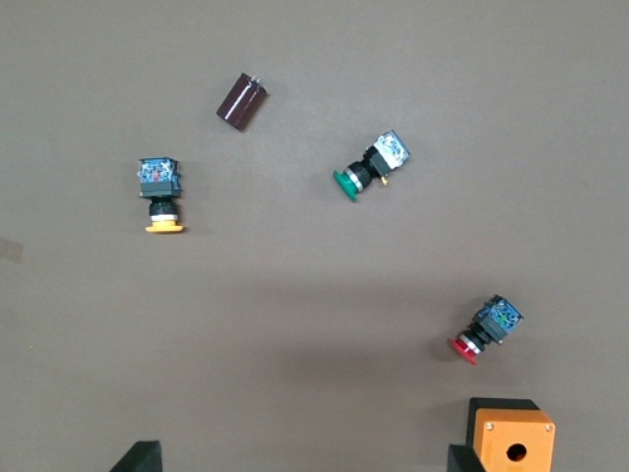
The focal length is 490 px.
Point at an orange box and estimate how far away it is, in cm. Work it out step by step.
Location: (511, 436)
Opposite edges: (467, 438), (553, 442)
Apparent size = sqrt((553 - 467)^2 + (442 - 438)^2) = 86 px
True size: about 9.3 cm
Depth = focal length * true size / apparent size = 490 * 9.3 / 86 = 53.0 cm
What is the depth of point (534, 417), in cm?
53.7
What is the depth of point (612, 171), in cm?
53.0
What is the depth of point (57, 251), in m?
0.550
